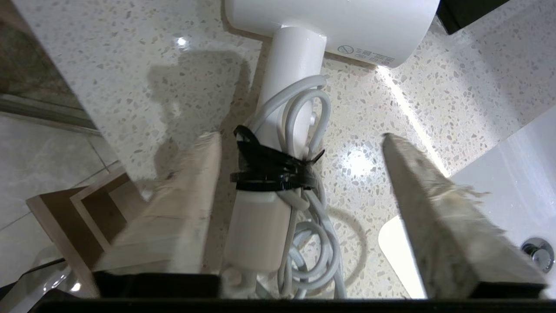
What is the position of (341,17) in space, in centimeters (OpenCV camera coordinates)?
(3.9, -9.0, 18.0)

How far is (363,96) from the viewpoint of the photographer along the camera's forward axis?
22.6cm

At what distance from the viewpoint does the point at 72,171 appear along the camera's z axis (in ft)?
2.872

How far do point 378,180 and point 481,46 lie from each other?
156 millimetres

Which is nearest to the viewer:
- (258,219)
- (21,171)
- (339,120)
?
(258,219)

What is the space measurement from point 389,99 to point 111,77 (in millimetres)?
213

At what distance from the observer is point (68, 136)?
870mm

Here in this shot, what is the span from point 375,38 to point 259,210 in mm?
139

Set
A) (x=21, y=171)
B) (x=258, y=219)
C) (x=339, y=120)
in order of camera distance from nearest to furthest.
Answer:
(x=258, y=219)
(x=339, y=120)
(x=21, y=171)

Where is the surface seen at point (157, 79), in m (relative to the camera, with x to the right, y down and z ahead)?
(-0.090, -0.057, 0.206)

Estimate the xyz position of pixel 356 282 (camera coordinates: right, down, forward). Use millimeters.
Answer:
(60, 98, 221)

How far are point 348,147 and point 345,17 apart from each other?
9.3 centimetres

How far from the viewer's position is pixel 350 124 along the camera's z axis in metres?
0.223

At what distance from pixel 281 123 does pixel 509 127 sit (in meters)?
0.217

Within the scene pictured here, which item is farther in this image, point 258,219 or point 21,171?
point 21,171

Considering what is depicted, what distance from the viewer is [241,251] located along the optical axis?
0.529 ft

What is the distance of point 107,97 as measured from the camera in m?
0.201

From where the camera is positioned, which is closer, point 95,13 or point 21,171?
point 95,13

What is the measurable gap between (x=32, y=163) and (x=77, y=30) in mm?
920

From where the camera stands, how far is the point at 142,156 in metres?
0.202

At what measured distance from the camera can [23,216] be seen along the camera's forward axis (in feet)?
2.827

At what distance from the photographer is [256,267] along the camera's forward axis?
0.160 meters
